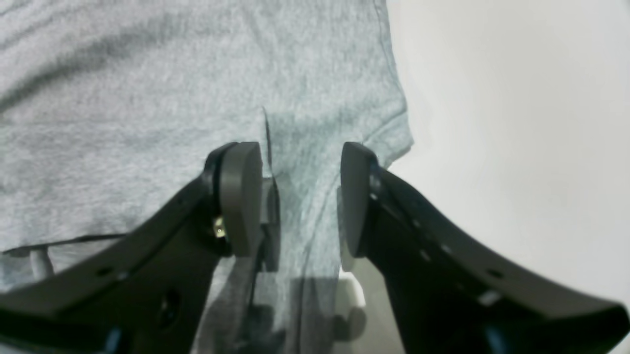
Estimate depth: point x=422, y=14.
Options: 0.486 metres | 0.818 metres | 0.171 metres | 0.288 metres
0.171 metres
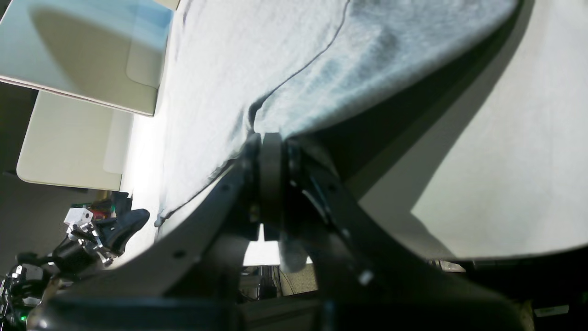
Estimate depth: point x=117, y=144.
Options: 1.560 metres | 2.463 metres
1.560 metres
